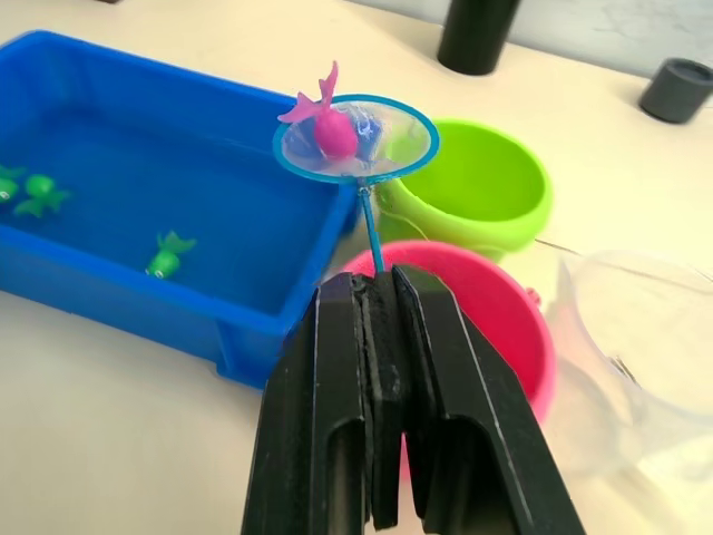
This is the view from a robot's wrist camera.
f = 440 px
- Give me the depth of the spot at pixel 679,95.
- 0.499 metres.
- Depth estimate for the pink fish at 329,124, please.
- 0.199 metres.
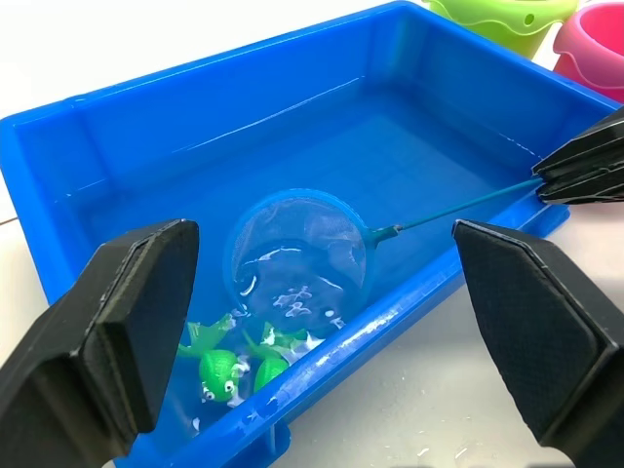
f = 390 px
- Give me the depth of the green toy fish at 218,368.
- 0.168 metres.
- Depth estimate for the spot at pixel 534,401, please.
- 0.069 metres.
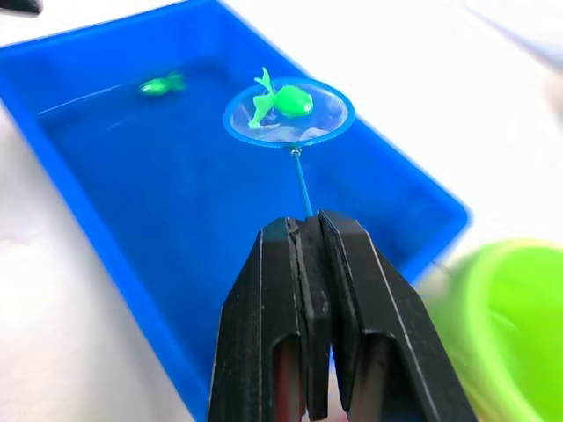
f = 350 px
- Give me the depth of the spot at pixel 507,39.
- 0.516 metres.
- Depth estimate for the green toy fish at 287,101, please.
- 0.194 metres.
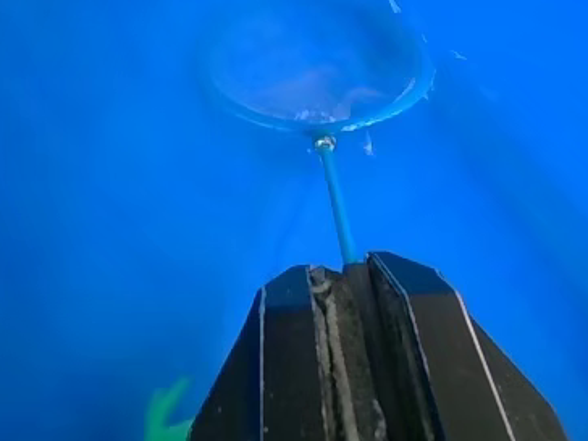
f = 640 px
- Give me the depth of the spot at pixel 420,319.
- 0.069 metres.
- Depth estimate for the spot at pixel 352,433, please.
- 0.061 metres.
